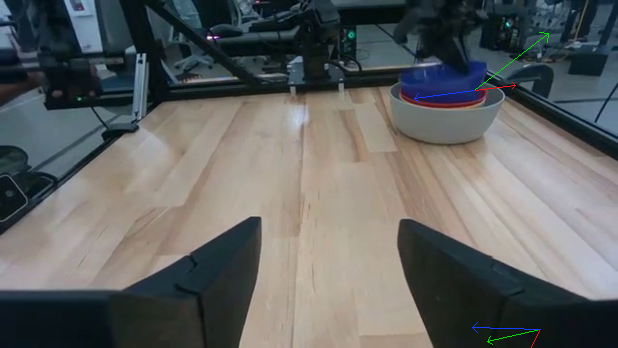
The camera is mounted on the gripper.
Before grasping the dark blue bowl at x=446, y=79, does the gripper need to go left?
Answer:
no
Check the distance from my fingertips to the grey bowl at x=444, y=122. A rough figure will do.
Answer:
370 millimeters
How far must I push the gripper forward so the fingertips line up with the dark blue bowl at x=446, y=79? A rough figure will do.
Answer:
353 millimeters
